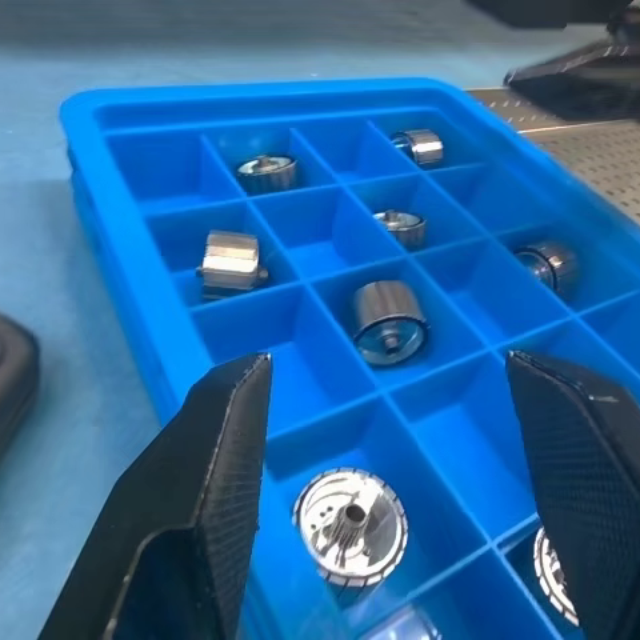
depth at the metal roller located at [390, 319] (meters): 0.218
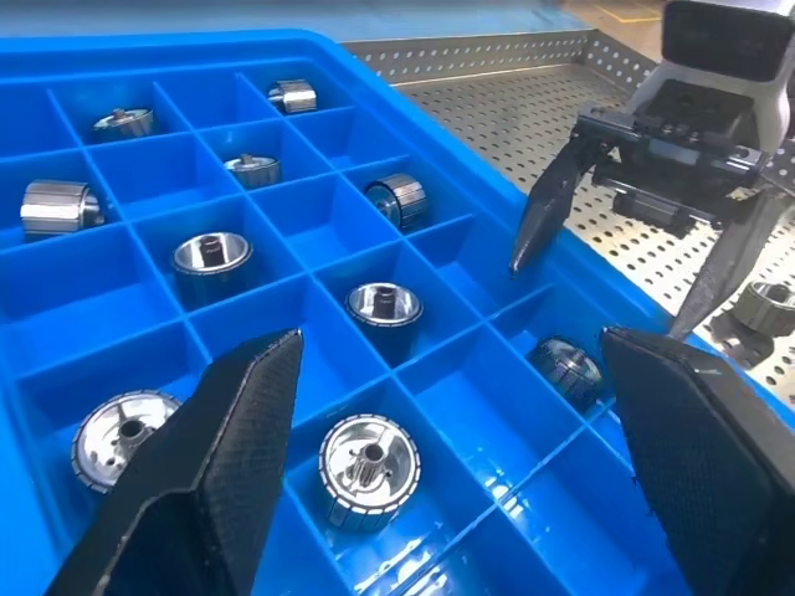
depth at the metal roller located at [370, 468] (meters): 0.164
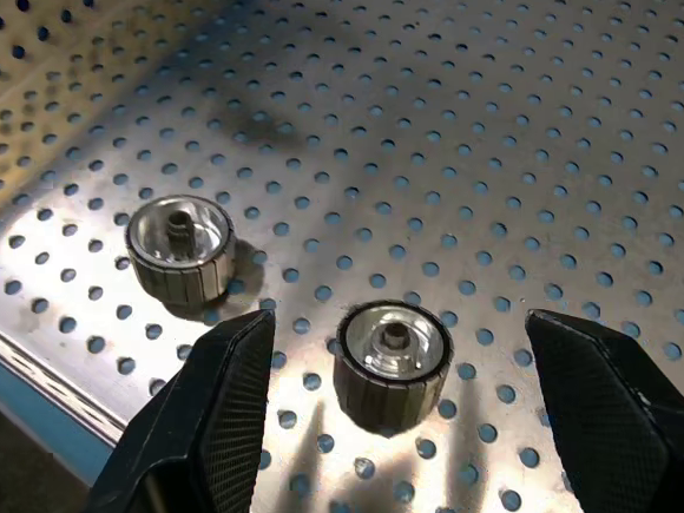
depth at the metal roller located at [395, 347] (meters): 0.141
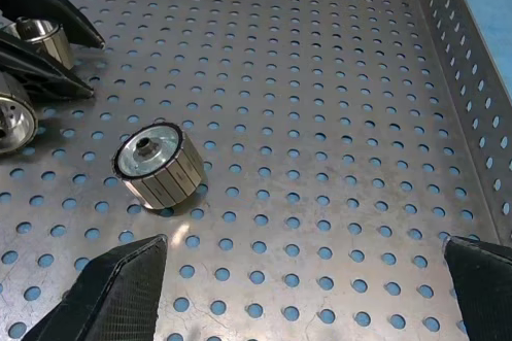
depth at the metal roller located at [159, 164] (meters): 0.174
